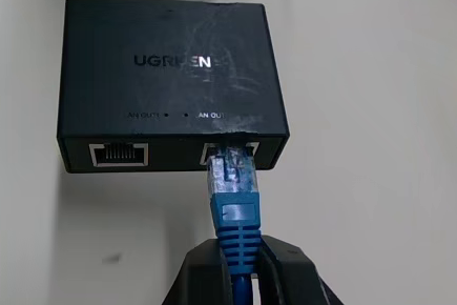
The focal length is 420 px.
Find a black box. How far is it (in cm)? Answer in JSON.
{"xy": [172, 81], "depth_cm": 10.8}
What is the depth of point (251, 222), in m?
0.100
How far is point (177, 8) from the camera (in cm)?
11.7
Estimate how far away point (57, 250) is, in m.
0.147
